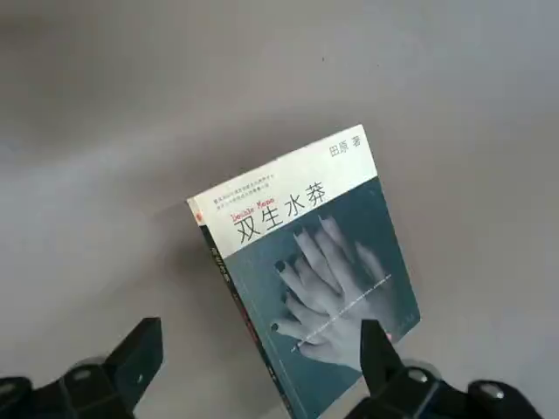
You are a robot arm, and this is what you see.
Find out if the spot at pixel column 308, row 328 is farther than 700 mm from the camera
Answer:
No
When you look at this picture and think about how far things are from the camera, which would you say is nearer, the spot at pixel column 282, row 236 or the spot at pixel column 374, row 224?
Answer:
The spot at pixel column 282, row 236
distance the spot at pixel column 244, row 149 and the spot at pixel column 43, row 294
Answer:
186 mm
